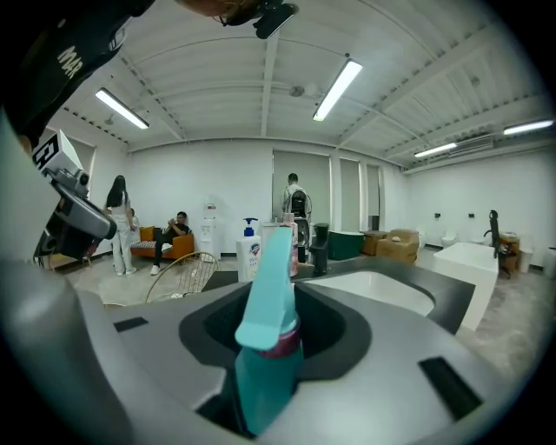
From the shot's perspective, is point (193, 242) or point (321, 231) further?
point (193, 242)

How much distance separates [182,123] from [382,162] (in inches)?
209.83

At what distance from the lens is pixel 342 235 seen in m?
2.51

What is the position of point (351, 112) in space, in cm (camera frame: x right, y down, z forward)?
(134.0, -199.6, 184.8)

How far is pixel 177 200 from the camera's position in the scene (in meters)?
2.53

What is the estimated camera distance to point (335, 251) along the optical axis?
2.53m

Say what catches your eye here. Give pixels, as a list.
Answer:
- spray bottle [266, 348]

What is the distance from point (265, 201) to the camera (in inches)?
111.41

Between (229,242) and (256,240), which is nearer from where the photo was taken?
(256,240)

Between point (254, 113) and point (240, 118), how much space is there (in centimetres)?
34.0

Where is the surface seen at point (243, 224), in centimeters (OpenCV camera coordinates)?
(-76.9, 10.5, 277.3)

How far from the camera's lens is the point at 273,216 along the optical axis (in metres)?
2.90

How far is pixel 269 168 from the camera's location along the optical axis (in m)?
2.83

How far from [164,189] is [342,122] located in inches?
166.48

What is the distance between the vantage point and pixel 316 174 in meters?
3.13

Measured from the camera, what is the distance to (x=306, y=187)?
3.08m

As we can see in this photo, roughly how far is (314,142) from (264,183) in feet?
5.08

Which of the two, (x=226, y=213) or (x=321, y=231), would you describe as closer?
(x=321, y=231)
